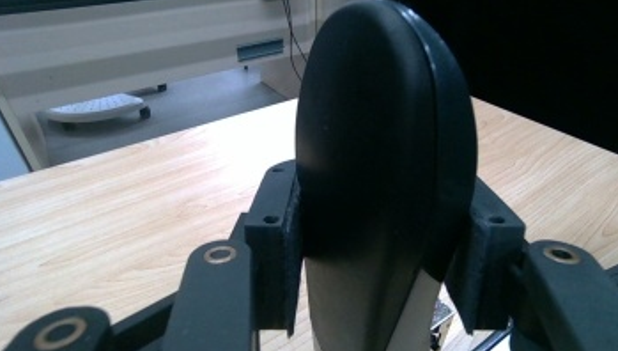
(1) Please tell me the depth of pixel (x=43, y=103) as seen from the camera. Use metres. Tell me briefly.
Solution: Looks like 1.28 meters.
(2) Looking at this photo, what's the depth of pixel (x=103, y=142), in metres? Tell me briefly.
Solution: The depth is 1.73 meters.
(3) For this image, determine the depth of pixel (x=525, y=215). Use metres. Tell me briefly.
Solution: 0.40 meters or so.
